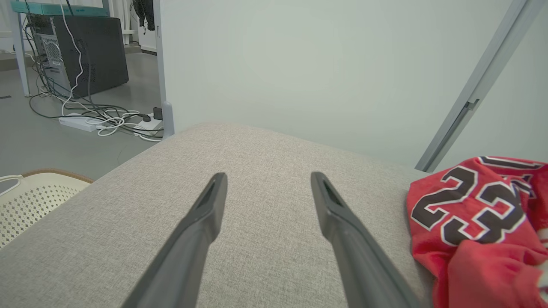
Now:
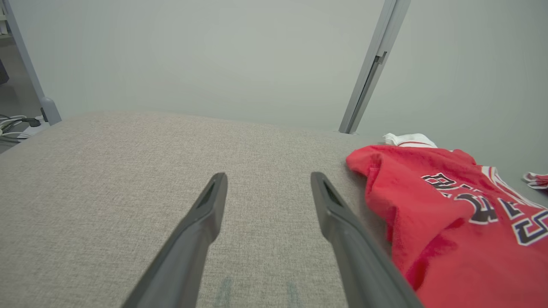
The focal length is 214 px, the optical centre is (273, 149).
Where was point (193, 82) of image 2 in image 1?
[284, 105]
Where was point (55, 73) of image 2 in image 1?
[179, 85]
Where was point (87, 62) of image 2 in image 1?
[206, 79]
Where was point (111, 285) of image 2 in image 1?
[269, 252]
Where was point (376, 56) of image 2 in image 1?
[467, 102]
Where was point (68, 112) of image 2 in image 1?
[180, 115]
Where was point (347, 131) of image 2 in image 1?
[425, 169]
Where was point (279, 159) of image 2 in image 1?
[374, 186]
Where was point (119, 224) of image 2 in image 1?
[264, 211]
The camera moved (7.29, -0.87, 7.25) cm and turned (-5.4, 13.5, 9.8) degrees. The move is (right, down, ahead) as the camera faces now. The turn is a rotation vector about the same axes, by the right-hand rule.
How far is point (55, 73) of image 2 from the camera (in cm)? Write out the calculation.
In image 1: (179, 85)
Lens distortion: too large to triangulate
Depth ≈ 57.9 cm
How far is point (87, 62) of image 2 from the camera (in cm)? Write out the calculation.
In image 1: (206, 79)
Lens distortion: too large to triangulate
Depth ≈ 56.8 cm
